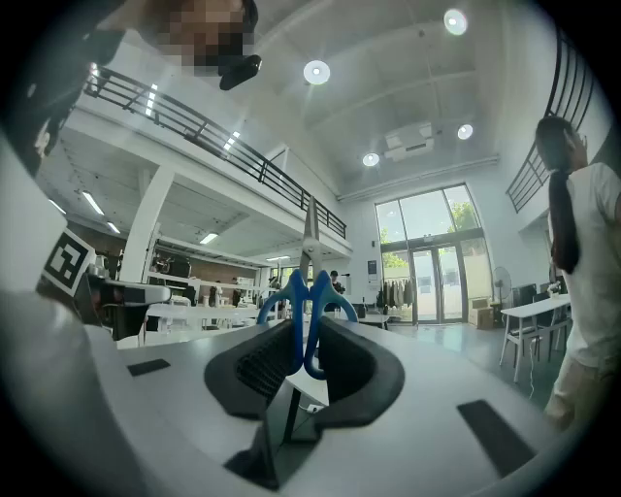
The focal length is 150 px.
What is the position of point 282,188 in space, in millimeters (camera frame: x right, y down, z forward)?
(-556, -1230, 3032)

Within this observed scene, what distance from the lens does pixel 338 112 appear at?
3.364 metres

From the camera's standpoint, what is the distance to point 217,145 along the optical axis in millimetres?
2017

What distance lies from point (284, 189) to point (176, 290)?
5.945 meters

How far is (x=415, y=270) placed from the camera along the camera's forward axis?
3.916 meters

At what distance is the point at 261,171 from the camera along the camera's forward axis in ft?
8.492

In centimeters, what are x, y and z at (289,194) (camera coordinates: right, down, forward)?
(-45.3, -122.1, 339.1)

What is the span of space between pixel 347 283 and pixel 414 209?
3.483 meters

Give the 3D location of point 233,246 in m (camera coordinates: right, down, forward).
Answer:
(-2.792, 0.024, 5.092)

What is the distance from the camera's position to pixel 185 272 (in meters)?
1.537

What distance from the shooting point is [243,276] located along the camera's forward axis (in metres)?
7.612

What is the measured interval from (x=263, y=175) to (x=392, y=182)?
13.818 ft

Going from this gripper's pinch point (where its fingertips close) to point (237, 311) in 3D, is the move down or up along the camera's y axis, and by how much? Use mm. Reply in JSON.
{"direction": "down", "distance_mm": 999}

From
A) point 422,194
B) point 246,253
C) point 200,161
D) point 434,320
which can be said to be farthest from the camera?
point 246,253

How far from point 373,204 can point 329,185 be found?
177.2cm

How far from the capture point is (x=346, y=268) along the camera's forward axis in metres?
5.041

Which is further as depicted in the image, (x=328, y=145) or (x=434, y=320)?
(x=328, y=145)

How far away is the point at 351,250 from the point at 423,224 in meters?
2.602

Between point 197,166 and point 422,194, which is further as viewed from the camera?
point 422,194

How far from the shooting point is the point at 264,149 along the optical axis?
4.206 meters

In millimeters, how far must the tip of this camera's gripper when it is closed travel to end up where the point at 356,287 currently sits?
4992

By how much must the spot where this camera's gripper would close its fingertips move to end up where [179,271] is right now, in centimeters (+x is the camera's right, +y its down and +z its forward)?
(-162.9, 27.5, 137.4)

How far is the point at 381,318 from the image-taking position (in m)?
1.909

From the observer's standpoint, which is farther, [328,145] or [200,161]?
[328,145]

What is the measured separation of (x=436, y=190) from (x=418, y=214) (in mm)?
1120

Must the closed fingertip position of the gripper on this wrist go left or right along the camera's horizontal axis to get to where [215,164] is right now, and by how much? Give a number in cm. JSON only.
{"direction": "left", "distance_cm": 131.4}

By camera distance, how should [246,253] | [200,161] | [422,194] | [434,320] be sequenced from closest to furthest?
1. [200,161]
2. [434,320]
3. [422,194]
4. [246,253]
